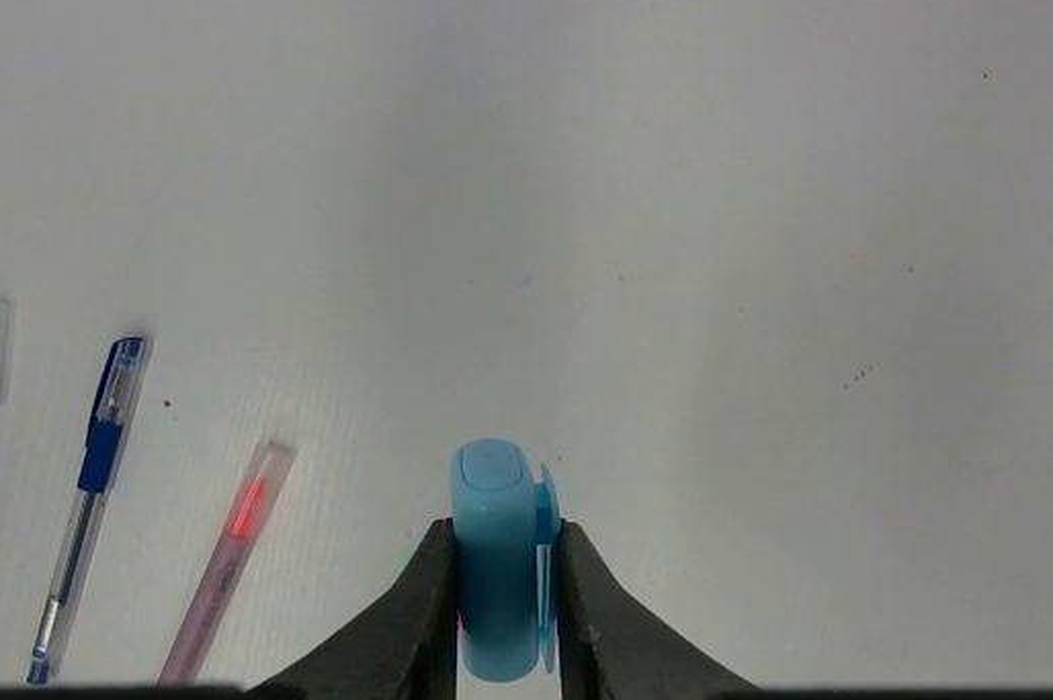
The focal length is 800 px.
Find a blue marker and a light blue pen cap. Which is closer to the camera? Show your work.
Blue marker: at (119, 385), depth: about 32.3 cm
Light blue pen cap: at (507, 510), depth: about 13.4 cm
Depths: 13.4 < 32.3
Answer: light blue pen cap
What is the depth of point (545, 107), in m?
0.323
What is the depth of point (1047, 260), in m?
0.321
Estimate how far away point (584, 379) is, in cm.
32.5
